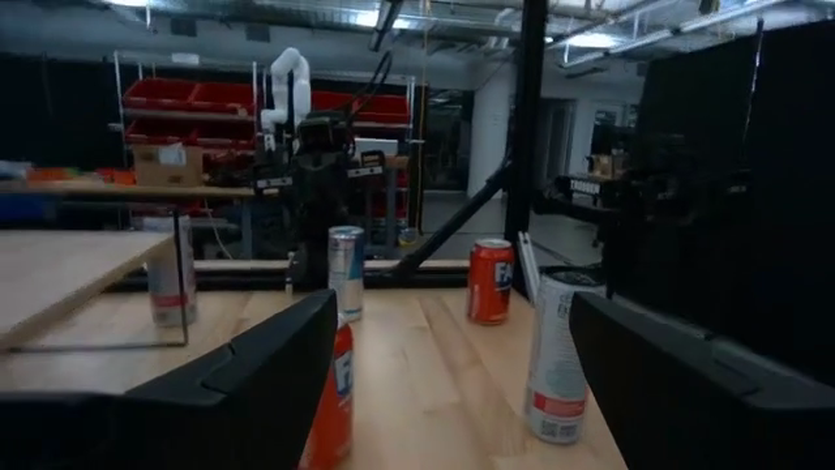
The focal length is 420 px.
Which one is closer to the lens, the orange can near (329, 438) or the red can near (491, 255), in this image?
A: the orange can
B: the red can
A
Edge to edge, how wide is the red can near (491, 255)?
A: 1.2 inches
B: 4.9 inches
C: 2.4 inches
C
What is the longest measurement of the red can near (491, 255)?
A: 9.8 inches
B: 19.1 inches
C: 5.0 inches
C
